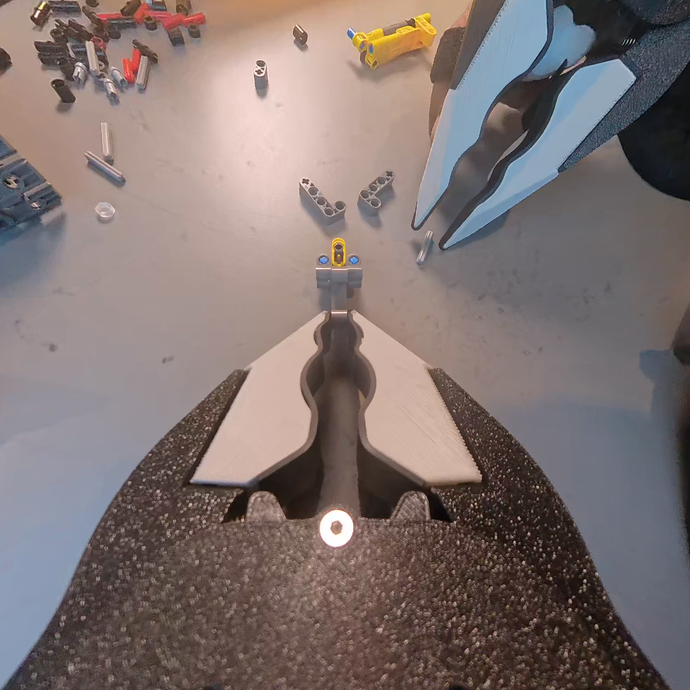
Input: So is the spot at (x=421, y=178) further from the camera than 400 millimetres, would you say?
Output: No
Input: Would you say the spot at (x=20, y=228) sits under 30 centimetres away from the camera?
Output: Yes
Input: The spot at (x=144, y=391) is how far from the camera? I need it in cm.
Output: Approximately 13.8 centimetres.
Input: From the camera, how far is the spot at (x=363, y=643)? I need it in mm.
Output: Close to 40 millimetres.
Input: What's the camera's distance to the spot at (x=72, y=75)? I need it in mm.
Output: It's about 174 millimetres away.
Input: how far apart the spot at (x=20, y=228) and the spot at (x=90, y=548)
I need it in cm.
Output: Roughly 15.9 centimetres in a straight line.
